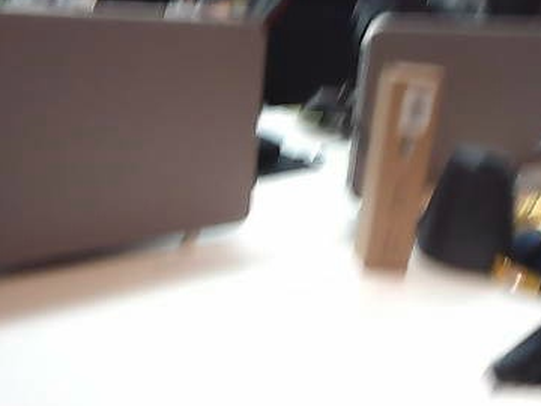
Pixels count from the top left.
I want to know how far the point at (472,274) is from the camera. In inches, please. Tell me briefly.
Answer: The camera is 39.4 inches from the point at (472,274).
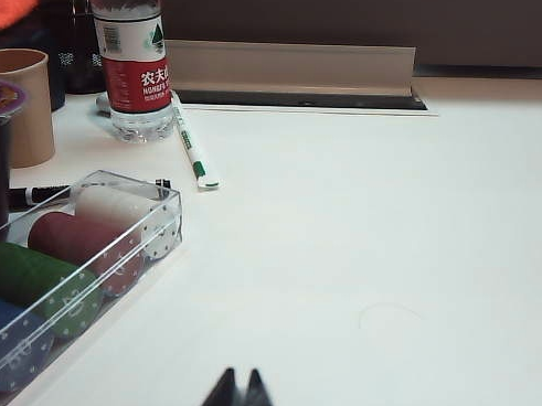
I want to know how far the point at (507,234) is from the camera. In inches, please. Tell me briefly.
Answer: The camera is 15.5 inches from the point at (507,234).
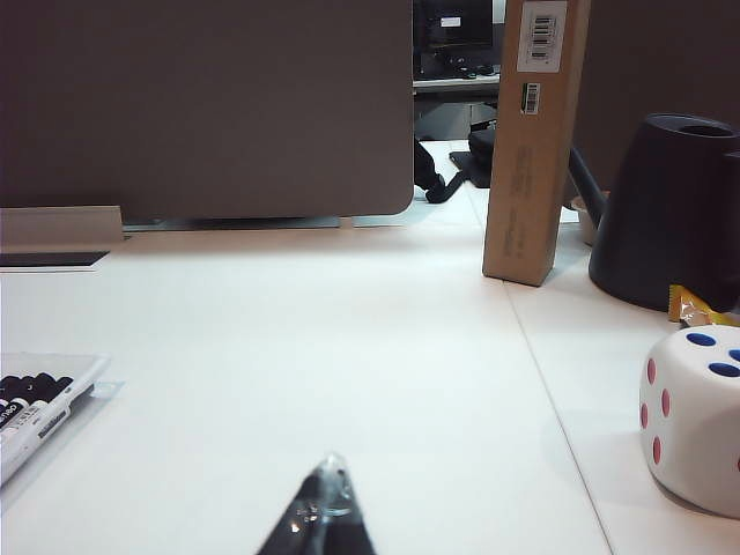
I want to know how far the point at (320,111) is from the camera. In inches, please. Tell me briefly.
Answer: The camera is 28.3 inches from the point at (320,111).
